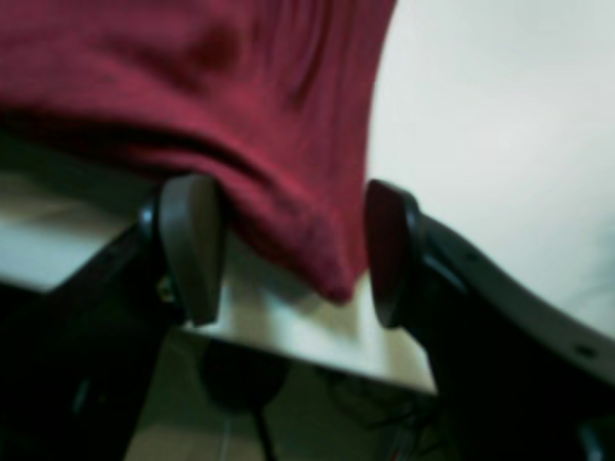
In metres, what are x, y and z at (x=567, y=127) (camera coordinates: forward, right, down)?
(0.183, 0.133, -0.052)

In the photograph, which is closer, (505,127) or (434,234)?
(434,234)

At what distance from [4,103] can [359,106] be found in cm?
12.1

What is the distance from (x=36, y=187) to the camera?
4.44 inches

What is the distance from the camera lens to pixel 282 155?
125mm

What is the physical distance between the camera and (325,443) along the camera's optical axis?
3.099ft

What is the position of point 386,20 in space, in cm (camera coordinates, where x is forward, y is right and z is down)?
(14.7, 3.3, -8.7)

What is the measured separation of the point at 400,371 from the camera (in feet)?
0.535

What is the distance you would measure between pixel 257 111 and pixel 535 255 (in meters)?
0.158

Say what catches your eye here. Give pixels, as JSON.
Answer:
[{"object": "t-shirt", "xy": [172, 71]}]

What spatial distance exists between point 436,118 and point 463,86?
20mm

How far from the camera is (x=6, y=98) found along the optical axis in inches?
3.95

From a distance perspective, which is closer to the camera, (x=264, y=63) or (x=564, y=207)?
(x=264, y=63)

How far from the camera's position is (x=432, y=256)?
0.255 ft

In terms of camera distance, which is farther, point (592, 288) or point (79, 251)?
point (592, 288)

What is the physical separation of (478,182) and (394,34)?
0.253ft

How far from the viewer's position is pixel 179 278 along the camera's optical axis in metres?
0.080

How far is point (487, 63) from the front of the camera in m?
0.163
